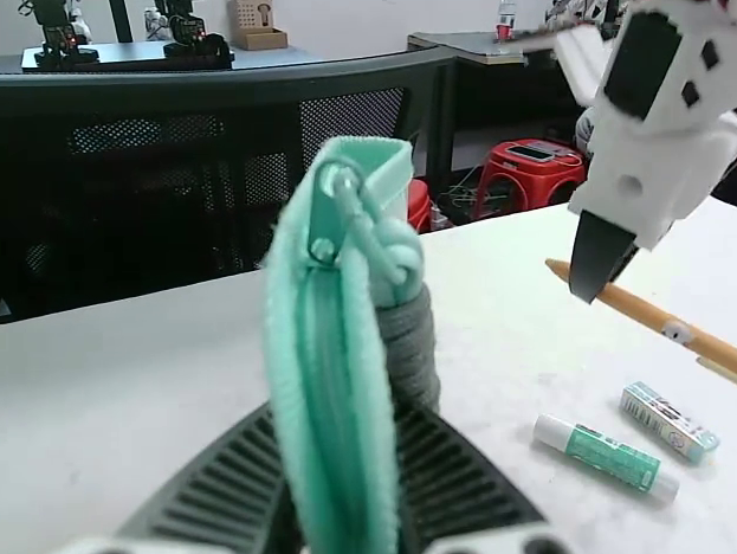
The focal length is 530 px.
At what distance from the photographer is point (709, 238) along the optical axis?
1.998 feet

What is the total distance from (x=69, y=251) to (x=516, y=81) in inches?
83.48

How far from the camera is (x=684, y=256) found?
0.580 m

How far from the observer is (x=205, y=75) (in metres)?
0.440

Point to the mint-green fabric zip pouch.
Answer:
(327, 334)

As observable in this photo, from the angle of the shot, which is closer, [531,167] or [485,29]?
[531,167]

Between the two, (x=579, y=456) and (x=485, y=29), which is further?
(x=485, y=29)

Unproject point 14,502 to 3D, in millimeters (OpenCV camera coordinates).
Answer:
(-205, 130, 308)

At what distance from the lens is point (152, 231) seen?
0.543 meters

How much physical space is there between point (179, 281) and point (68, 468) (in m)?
0.282

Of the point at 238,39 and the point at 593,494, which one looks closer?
the point at 593,494

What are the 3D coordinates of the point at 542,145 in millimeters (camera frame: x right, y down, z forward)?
(641, -486, 1974)

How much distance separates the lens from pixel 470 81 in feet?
7.254

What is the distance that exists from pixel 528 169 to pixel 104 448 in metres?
1.721

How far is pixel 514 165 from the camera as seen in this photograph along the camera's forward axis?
6.136 feet

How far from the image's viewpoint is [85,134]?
1.484ft

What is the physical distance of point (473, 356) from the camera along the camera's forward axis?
1.429 feet

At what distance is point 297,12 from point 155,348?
2.089 meters
